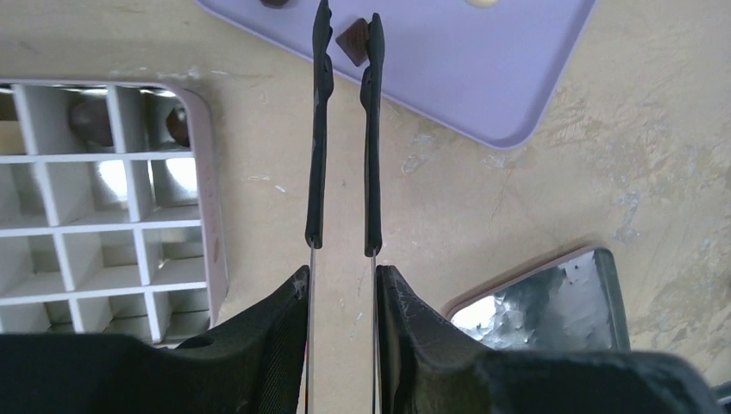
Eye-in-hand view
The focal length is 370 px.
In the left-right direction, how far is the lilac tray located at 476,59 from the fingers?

9.7cm right.

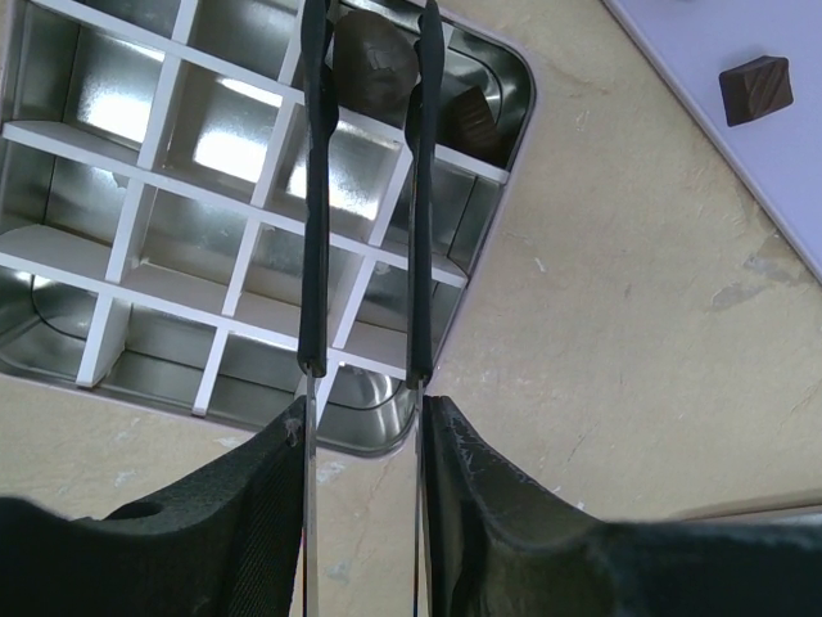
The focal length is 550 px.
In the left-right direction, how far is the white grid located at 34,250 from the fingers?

13.7cm left.

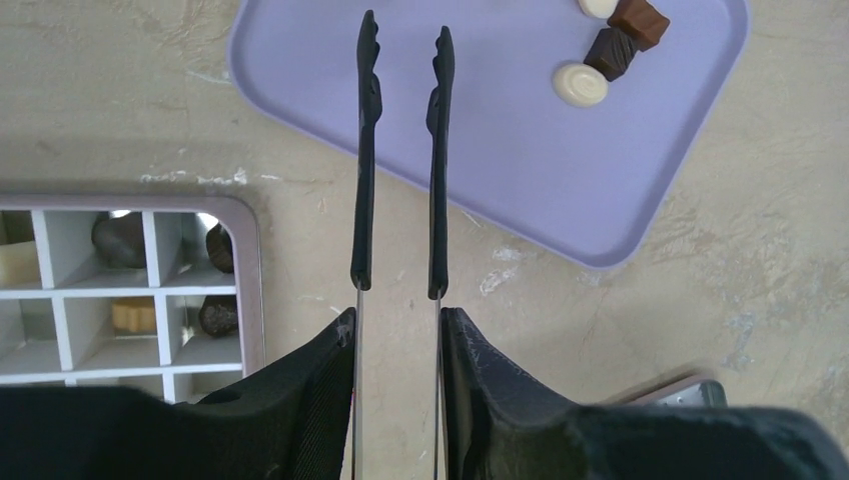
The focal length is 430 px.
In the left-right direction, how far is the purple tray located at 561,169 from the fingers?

10.1cm right.

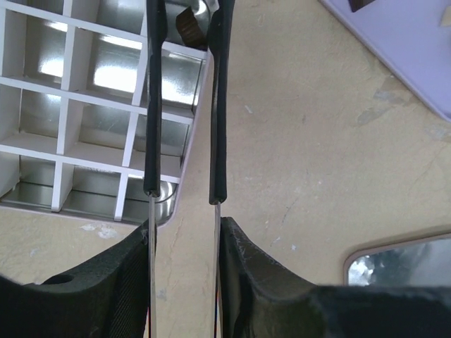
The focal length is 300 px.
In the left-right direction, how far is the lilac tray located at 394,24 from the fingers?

16.8cm right.

